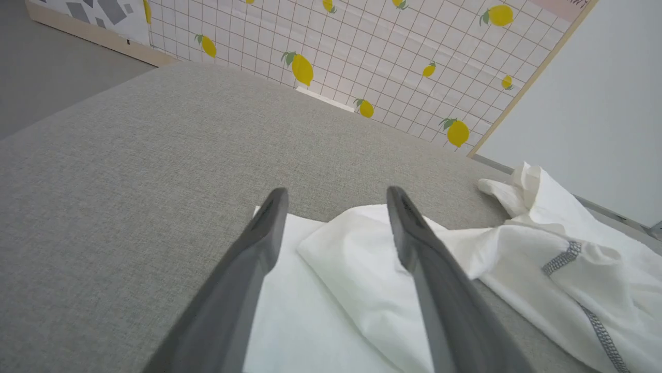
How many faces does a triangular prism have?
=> Five faces
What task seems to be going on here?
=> The gripper seems to be handling a piece of white fabric, perhaps to spread or fold it.
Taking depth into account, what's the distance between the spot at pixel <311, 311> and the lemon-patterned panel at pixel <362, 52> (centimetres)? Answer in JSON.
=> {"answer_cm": 79.4}
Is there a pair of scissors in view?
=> No, there are no scissors in view.
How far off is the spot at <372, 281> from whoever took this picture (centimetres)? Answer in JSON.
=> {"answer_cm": 16.6}
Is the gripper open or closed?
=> It is open.
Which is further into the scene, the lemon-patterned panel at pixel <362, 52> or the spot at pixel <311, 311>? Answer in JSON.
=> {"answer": "lemon-patterned panel"}
